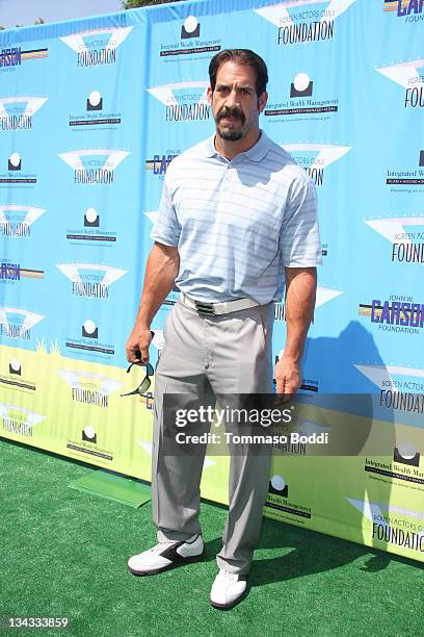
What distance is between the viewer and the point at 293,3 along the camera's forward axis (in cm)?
272

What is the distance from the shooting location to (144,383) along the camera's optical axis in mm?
2924

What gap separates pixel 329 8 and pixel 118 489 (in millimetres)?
2574

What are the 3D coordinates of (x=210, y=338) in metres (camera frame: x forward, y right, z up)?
(2.32, -0.01, -0.08)

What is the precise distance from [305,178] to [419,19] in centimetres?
90

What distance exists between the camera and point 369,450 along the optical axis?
2795mm

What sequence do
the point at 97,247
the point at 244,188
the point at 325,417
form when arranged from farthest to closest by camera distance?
the point at 97,247, the point at 325,417, the point at 244,188

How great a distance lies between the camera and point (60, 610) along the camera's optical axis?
2229 mm

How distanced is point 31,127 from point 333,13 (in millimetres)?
1927

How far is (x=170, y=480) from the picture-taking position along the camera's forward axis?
254cm

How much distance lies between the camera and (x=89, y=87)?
11.1 ft

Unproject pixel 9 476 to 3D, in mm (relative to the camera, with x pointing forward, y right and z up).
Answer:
(3393, -1128, -879)

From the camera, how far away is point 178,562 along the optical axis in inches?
103

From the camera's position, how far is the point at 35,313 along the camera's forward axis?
12.4ft

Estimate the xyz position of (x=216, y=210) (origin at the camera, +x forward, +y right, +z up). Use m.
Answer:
(2.23, 0.02, 0.40)

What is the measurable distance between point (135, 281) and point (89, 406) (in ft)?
2.77

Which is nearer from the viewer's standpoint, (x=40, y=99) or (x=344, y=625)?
(x=344, y=625)

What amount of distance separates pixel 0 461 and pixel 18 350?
711 mm

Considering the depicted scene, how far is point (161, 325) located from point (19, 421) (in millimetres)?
1322

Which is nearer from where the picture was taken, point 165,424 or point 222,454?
point 165,424

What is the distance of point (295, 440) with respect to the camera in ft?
9.86

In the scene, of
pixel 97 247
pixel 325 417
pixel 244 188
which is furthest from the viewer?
pixel 97 247
